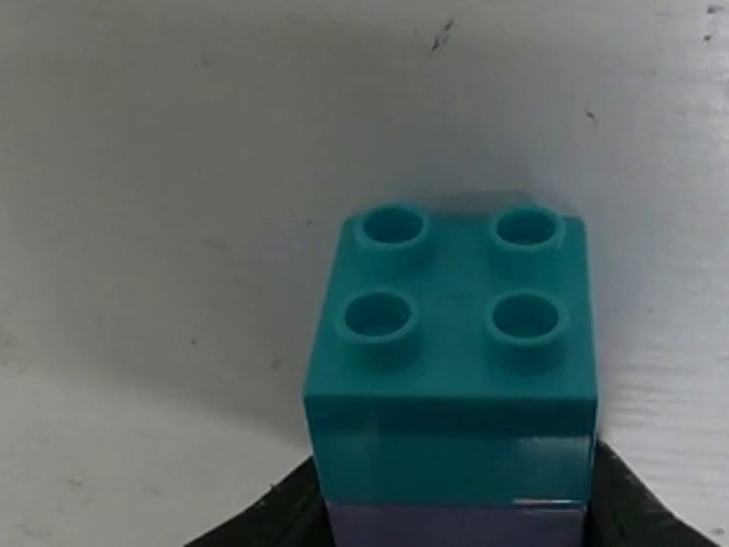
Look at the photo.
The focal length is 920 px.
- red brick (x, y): not in the image
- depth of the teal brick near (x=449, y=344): 10 centimeters
